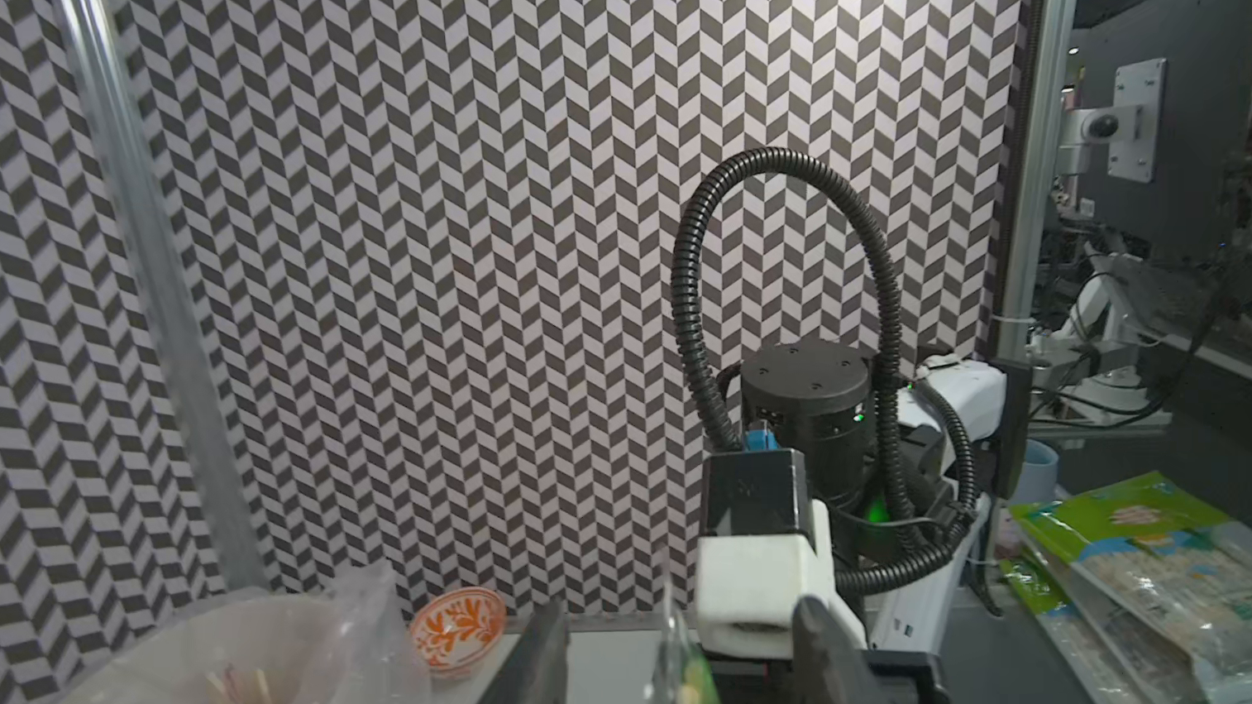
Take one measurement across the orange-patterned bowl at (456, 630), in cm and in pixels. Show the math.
Real size ~ 9.3 cm
Opposite edges: (439, 596), (482, 658)
Size in the image = sqrt((482 - 439)**2 + (658 - 596)**2) = 75 px
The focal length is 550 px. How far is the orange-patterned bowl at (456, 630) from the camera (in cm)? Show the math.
Depth = focal length * real size / size in the image = 550 * 9.3 / 75 = 68.2 cm
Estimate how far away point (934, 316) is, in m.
0.665
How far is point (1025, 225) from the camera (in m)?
0.609
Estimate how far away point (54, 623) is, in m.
0.529
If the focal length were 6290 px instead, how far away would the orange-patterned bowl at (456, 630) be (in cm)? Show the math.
Depth = focal length * real size / size in the image = 6290 * 9.3 / 75 = 780.0 cm
